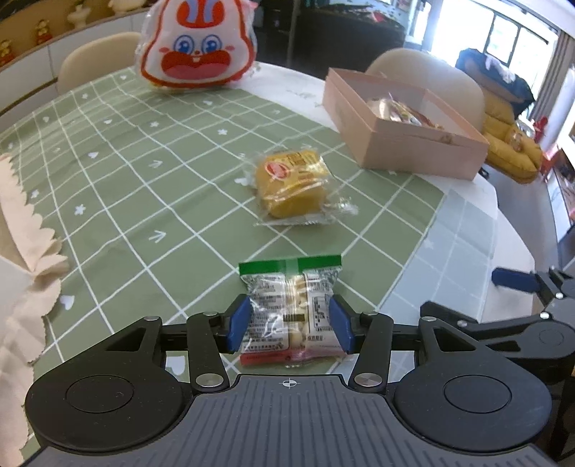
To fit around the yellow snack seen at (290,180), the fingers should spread 0.060 metres.
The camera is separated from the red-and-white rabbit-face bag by 0.345 metres.
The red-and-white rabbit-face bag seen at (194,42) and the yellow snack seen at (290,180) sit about 0.348 metres from each other.
